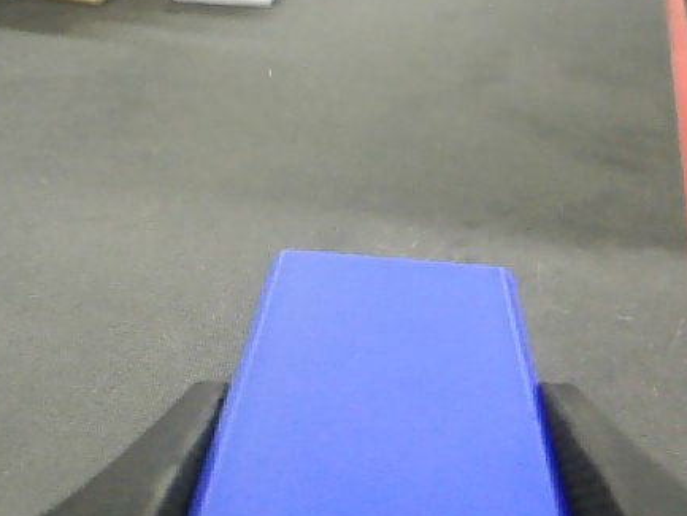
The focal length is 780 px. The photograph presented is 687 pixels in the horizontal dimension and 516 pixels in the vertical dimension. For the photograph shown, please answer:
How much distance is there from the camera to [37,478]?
45.2 cm

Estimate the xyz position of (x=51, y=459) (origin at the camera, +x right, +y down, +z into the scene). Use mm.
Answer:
(-166, 115, 463)

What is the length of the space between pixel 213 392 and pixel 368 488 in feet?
0.122

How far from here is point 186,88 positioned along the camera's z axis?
2.881ft

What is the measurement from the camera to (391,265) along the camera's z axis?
152 mm

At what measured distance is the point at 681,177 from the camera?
2.345 feet

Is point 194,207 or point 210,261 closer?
point 210,261

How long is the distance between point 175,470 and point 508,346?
0.187 feet

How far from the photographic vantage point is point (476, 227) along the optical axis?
65.3cm

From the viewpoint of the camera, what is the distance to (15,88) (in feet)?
2.874

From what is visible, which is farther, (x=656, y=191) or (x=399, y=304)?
(x=656, y=191)

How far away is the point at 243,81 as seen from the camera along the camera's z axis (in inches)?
35.21

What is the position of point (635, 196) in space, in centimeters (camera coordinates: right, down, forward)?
(26.0, -5.5, 68.8)

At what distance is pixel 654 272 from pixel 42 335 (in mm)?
448

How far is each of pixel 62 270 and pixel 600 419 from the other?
555mm

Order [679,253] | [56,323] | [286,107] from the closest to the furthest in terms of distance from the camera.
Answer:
1. [56,323]
2. [679,253]
3. [286,107]

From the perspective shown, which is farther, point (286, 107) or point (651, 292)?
point (286, 107)

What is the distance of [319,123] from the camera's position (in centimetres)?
81.1

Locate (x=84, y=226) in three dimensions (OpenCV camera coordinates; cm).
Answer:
(-21.0, -2.6, 65.7)

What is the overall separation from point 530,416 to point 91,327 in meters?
0.488

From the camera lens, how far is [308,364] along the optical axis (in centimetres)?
11.9

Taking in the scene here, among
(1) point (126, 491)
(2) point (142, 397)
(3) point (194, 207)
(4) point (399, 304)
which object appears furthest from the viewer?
(3) point (194, 207)

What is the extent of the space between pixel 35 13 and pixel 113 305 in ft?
2.137
